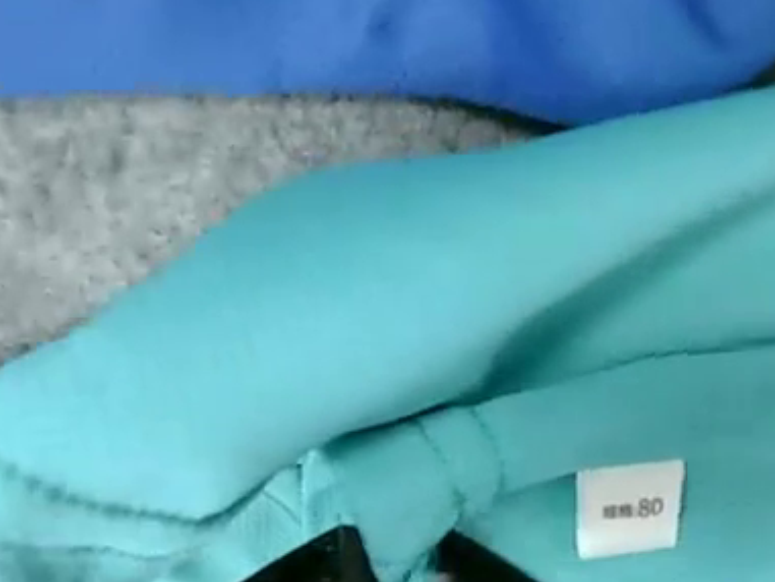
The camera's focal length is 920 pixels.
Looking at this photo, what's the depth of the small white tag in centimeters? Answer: 14.9
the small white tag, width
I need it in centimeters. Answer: 1.6
